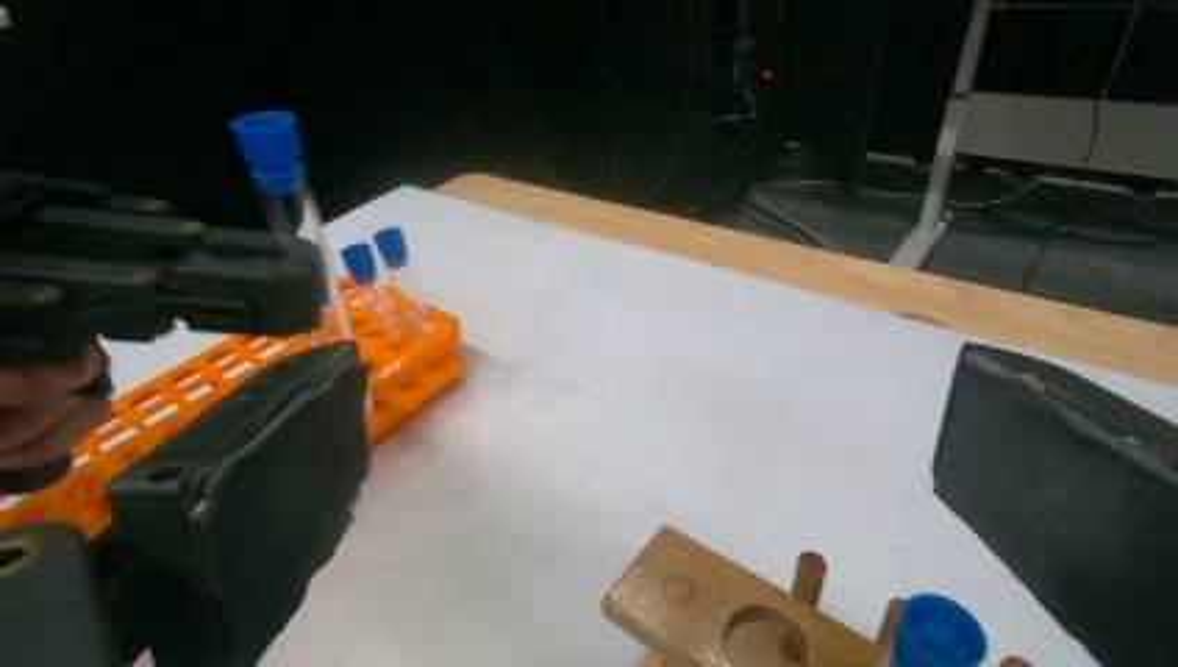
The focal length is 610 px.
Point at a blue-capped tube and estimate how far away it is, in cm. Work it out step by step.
Pixel: (937, 632)
Edge pixels: (898, 630), (982, 630)
Size in the image = 982 - 898 = 84 px
Actual size ≈ 1.7 cm
Depth = focal length * actual size / size in the image = 610 * 1.7 / 84 = 12.3 cm
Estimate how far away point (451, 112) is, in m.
1.603
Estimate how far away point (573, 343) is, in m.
0.428
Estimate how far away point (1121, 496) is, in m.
0.058
